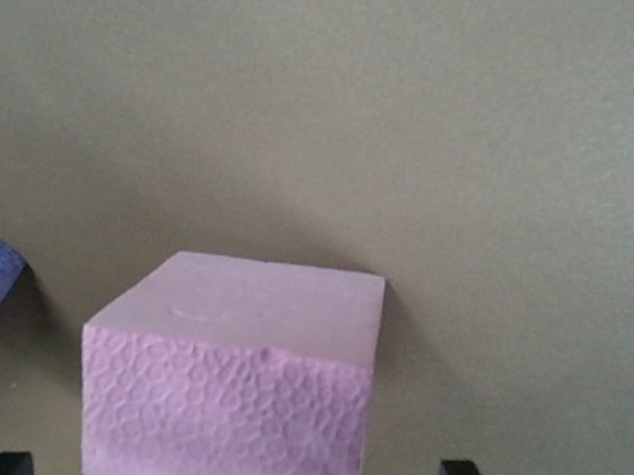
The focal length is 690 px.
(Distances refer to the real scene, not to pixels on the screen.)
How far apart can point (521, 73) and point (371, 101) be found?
38mm

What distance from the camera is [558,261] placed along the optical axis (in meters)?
0.186

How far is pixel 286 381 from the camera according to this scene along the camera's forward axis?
134 millimetres

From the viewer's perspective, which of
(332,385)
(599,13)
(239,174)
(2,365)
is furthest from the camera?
(2,365)

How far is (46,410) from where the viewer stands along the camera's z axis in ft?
0.708

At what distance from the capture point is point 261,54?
7.16 inches

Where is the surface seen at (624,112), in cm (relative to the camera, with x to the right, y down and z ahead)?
(7.7, -3.1, 17.5)

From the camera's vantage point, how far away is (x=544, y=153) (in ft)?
0.589

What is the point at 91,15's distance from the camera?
18.5cm

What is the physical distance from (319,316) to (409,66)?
70 mm

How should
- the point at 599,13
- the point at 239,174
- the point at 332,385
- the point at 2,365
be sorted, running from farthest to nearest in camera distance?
the point at 2,365, the point at 239,174, the point at 599,13, the point at 332,385

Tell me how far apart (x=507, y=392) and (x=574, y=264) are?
0.133 feet

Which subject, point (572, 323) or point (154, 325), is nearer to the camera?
point (154, 325)

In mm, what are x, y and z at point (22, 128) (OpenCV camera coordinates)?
(-86, -32, 195)

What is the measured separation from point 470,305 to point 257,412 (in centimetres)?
7.9

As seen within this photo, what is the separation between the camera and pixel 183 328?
141 mm

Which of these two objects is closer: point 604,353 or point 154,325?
point 154,325

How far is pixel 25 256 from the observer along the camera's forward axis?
204 mm

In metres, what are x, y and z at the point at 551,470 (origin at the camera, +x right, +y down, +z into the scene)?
(0.067, 0.067, 0.200)

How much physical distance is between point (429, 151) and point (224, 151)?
5.6 cm

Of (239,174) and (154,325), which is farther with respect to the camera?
(239,174)

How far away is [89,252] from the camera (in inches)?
7.92

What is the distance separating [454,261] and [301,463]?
76 mm
